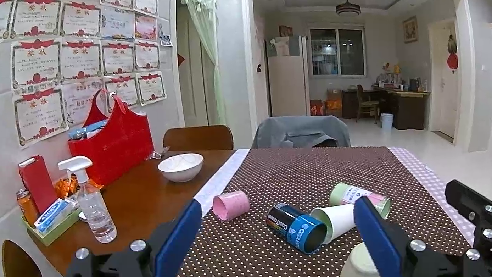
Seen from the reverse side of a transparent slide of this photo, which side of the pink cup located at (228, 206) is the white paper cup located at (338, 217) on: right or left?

Left

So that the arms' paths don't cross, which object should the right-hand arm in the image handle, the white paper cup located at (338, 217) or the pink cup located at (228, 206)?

The white paper cup

